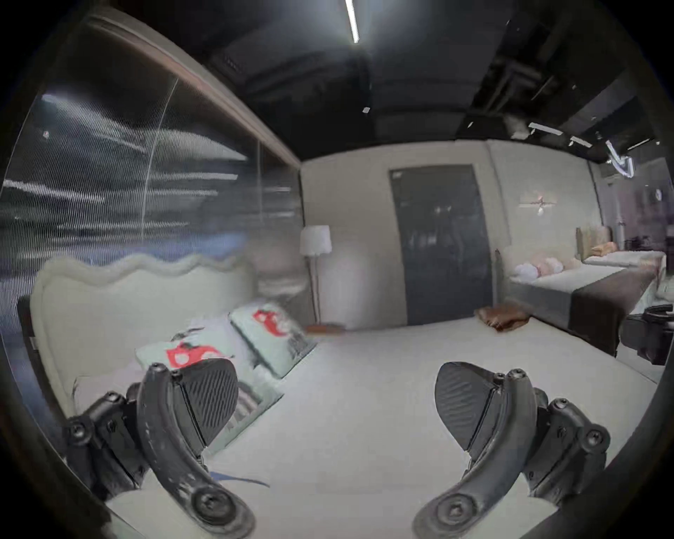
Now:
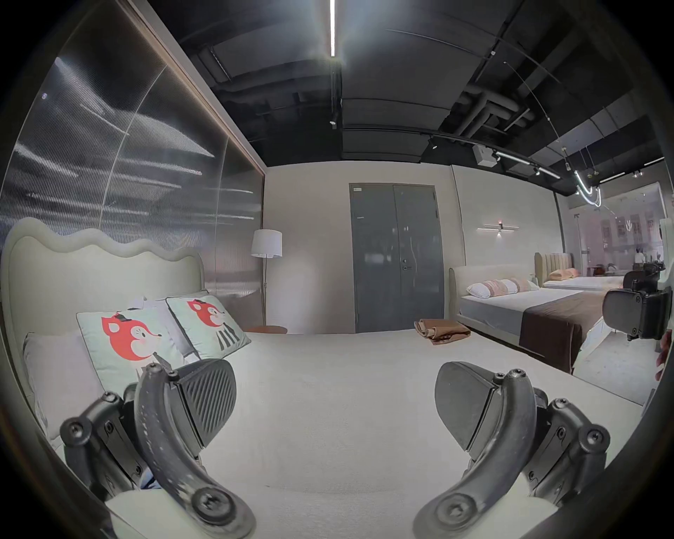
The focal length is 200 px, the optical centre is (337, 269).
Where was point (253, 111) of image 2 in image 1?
[279, 107]
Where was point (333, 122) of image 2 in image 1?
[366, 110]
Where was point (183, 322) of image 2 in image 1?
[251, 336]
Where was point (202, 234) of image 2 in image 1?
[249, 238]
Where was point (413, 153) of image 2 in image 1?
[447, 132]
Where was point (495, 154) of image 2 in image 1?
[528, 126]
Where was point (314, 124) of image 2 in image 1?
[343, 112]
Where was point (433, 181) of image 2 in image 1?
[471, 159]
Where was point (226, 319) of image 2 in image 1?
[291, 325]
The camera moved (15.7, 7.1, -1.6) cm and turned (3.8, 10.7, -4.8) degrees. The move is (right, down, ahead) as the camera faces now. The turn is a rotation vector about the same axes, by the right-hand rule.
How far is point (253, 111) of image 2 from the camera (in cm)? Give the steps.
Match in image 1: (279, 107)
Lens distortion: too large to triangulate
Estimated depth ~ 251.9 cm
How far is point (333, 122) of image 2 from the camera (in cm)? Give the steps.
Match in image 1: (366, 110)
Lens distortion: too large to triangulate
Estimated depth ~ 176.8 cm
